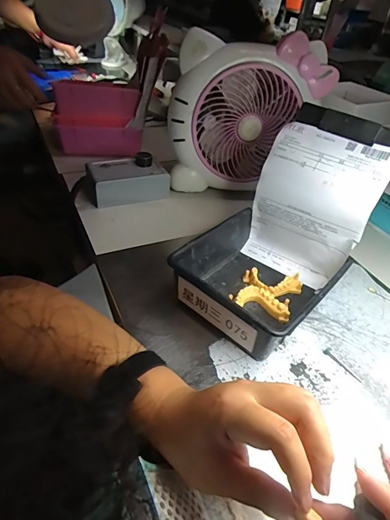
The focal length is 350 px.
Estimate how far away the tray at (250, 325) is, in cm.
44.4
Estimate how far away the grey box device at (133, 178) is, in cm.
62.3
